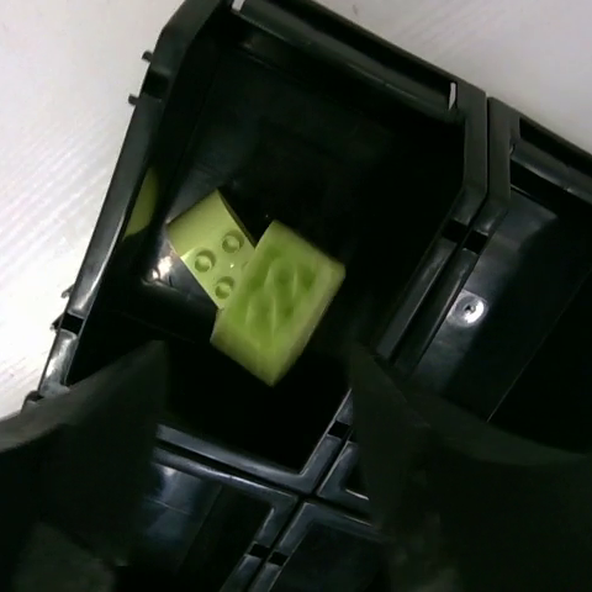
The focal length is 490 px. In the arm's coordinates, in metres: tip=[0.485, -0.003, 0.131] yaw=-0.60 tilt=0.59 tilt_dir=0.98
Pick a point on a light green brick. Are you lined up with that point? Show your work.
Light green brick: at (268, 321)
Spot straight below the gripper: (263, 298)
Gap right in the picture ≈ 0.002 m
Gap up in the picture ≈ -0.010 m
Picture right, in the arm's axes = (cos(yaw), sin(yaw)) = (cos(-0.60), sin(-0.60)) = (0.825, -0.565)
Picture up, in the arm's axes = (-sin(yaw), cos(yaw)) = (0.565, 0.825)
Move = gap right * picture right + gap up * picture up = 0.002 * (0.825, -0.565) + (-0.010) * (0.565, 0.825) = (-0.004, -0.009) m
New position = tip + move = (0.485, -0.003) + (-0.004, -0.009) = (0.481, -0.012) m
Distance to move = sqrt((-0.004)^2 + (-0.009)^2) = 0.010 m
Lined up (within 0.02 m)? 0.010 < 0.02, so yes
